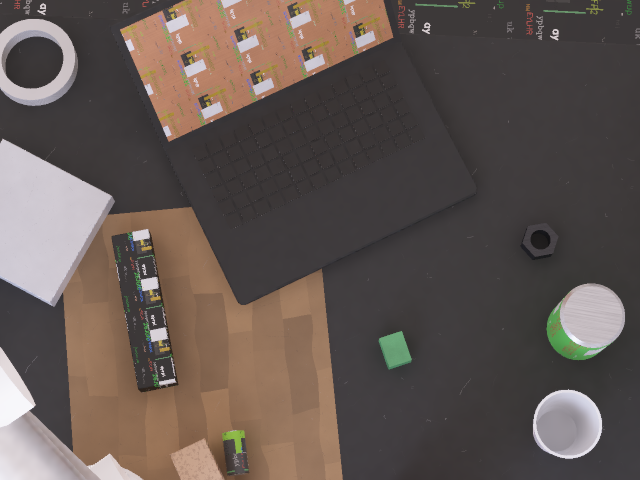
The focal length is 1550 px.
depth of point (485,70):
193 centimeters.
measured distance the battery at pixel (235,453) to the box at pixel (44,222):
36 centimeters.
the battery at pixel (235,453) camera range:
180 centimeters.
